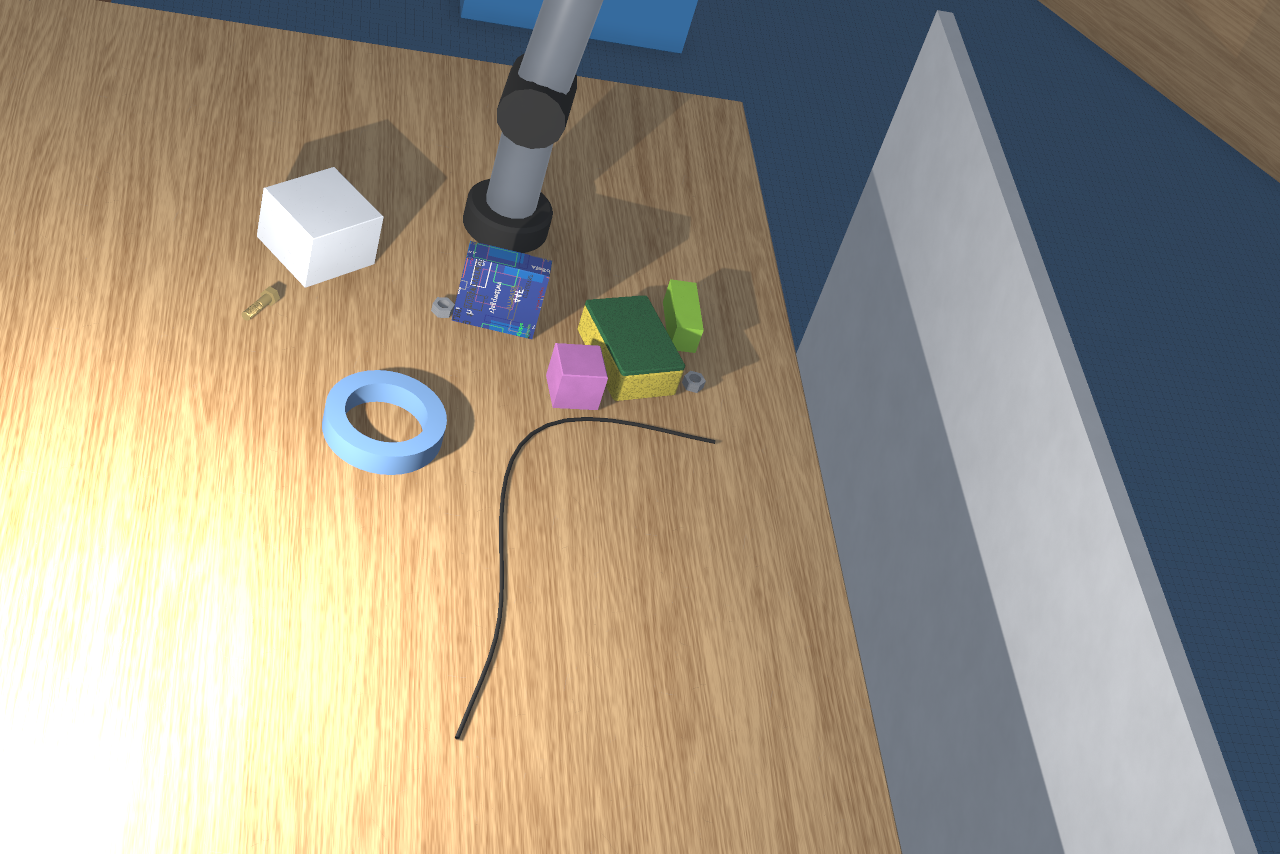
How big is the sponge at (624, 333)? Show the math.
Actual span ≈ 11.4 cm
Opposite edges: (606, 298), (656, 396)
Span in pixels = √((656 − 606)² + (396 − 298)²) = 110 px
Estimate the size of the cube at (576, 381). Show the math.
Actual span ≈ 6.0 cm
Opposite edges: (575, 408), (578, 345)
Span in pixels = √((578 − 575)² + (408 − 345)²) = 63 px
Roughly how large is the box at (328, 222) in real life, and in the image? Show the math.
Actual span ≈ 11.5 cm
Opposite edges: (264, 244), (373, 208)
Span in pixels = √((373 − 264)² + (244 − 208)²) = 115 px
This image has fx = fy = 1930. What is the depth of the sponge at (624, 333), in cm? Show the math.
Depth = focal length × actual span / span in pixels = 1930 × 11.4 / 110 = 200.0 cm
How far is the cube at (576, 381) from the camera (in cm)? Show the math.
Depth = focal length × actual span / span in pixels = 1930 × 6.0 / 63 = 183.8 cm
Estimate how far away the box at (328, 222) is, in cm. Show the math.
Depth = focal length × actual span / span in pixels = 1930 × 11.5 / 115 = 193.0 cm
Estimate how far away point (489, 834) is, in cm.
149.6
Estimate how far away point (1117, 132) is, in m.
3.814
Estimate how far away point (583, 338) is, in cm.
193.0
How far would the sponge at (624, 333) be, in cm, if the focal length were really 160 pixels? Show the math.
Depth = focal length × actual span / span in pixels = 160 × 11.4 / 110 = 16.6 cm
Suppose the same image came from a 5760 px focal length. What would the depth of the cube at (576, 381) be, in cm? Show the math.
Depth = focal length × actual span / span in pixels = 5760 × 6.0 / 63 = 548.6 cm
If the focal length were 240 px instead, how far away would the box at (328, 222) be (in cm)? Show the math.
Depth = focal length × actual span / span in pixels = 240 × 11.5 / 115 = 24.0 cm
